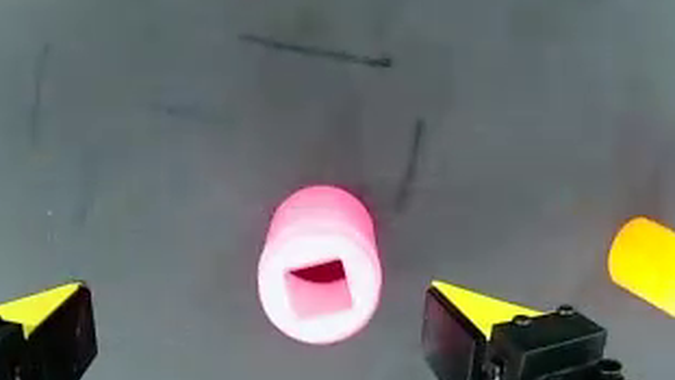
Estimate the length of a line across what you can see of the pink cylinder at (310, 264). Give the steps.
Real size ≈ 3.2 cm
Opposite edges: (259, 264), (378, 264)
Size in pixels = 378 − 259 = 119 px
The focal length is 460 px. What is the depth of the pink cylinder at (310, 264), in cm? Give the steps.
Depth = focal length × real size / size in pixels = 460 × 3.2 / 119 = 12.4 cm
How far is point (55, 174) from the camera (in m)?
0.186
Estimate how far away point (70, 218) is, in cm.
18.6
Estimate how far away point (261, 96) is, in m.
0.173
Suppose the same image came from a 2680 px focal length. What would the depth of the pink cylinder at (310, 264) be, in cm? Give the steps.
Depth = focal length × real size / size in pixels = 2680 × 3.2 / 119 = 72.1 cm
